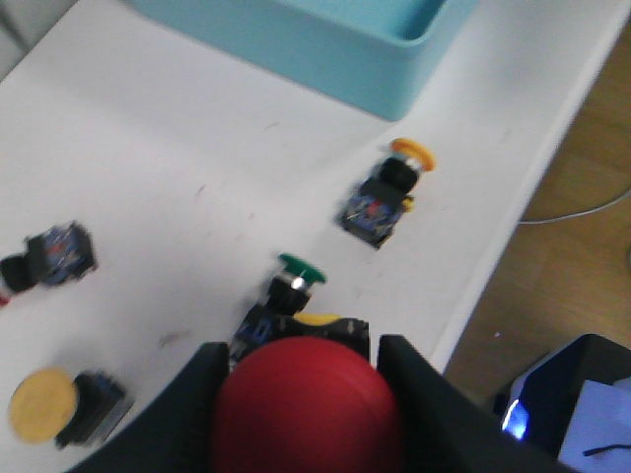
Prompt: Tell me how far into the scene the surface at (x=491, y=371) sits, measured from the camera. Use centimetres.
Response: Roughly 110.3 cm from the viewpoint.

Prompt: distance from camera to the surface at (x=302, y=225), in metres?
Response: 0.372 m.

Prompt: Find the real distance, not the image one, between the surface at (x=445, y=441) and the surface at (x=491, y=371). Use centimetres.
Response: Around 115.2 cm, point to point.

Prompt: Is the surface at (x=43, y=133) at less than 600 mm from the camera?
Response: Yes.

